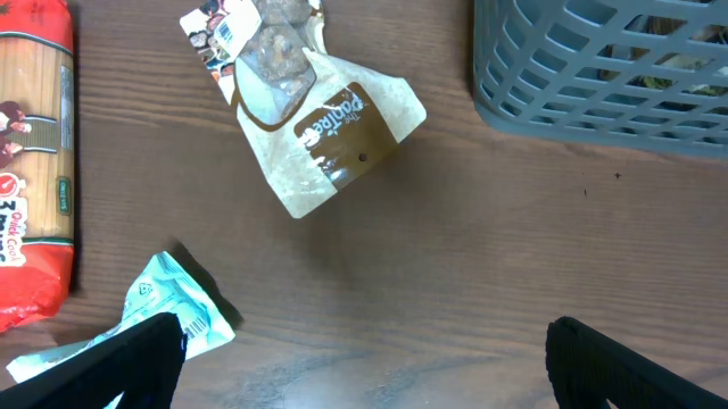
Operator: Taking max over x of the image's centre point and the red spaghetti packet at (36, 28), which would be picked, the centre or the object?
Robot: the centre
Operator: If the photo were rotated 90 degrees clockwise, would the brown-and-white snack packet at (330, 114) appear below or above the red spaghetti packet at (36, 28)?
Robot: below
